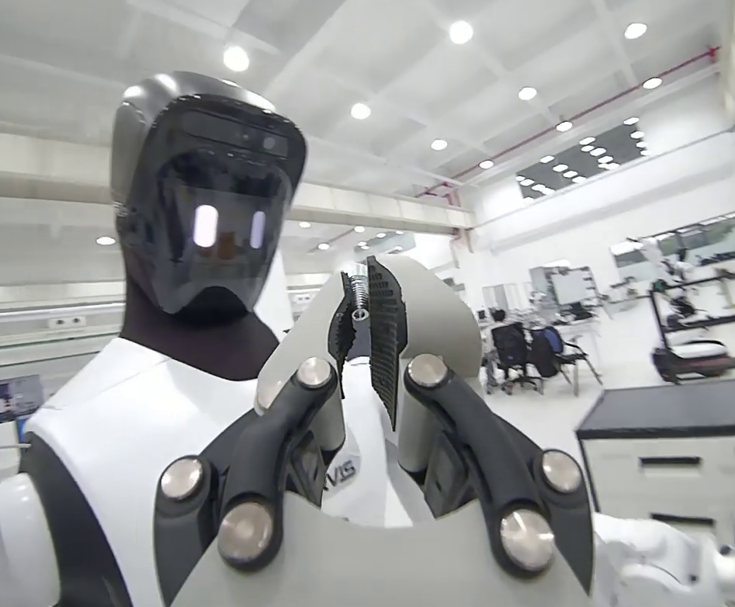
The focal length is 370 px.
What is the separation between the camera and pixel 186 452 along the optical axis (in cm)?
27.6

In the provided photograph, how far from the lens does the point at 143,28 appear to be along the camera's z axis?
3.290 meters

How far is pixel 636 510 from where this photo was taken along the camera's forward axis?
792 millimetres

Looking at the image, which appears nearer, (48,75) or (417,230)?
(48,75)

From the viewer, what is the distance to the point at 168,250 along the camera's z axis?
1.115 feet

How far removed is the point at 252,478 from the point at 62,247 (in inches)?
283.77

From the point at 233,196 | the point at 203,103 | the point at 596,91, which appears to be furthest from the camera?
the point at 596,91

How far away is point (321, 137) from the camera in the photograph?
5.480m

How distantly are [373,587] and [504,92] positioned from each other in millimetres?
6380

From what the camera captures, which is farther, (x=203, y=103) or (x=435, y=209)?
(x=435, y=209)

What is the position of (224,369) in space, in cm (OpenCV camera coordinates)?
(-13.1, 6.0, 34.8)

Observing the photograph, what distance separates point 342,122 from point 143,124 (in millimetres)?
5525

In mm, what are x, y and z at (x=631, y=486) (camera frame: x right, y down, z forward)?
(588, 416, 796)

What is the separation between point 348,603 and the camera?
54 mm

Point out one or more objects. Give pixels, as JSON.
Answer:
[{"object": "spring", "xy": [358, 299]}]

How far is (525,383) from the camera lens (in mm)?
4738

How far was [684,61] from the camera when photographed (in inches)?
192.78

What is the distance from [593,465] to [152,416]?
938 millimetres
